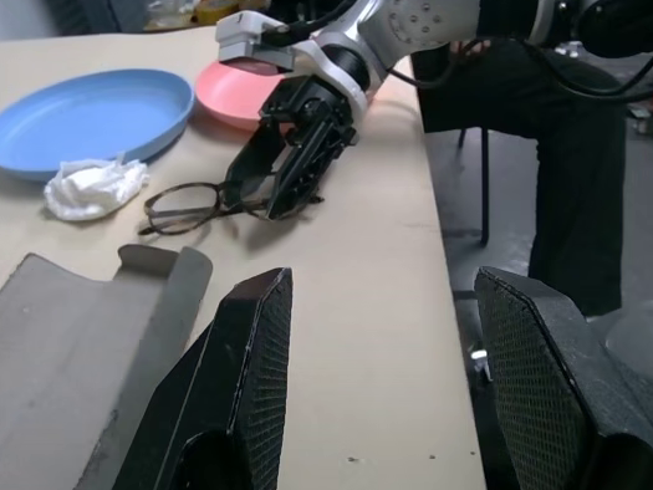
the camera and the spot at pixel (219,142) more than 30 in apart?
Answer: Nope
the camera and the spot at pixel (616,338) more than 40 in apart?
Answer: Nope
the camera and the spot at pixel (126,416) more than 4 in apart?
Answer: Yep
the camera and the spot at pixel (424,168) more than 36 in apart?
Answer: Nope
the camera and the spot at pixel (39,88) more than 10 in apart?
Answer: Yep
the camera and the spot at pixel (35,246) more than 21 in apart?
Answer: Nope
